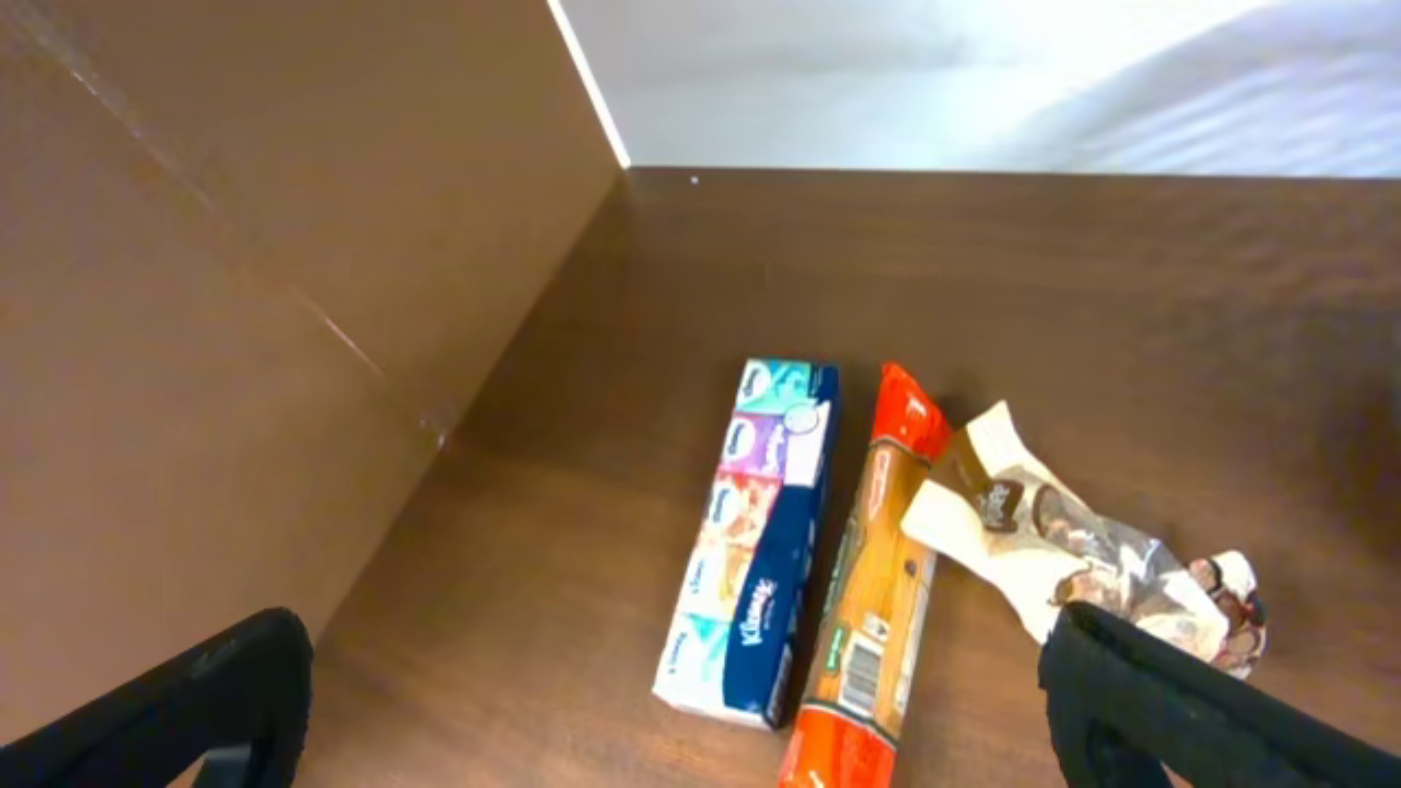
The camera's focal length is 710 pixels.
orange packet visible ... Yes.
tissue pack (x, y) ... (756,537)
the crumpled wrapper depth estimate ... 44 centimeters.
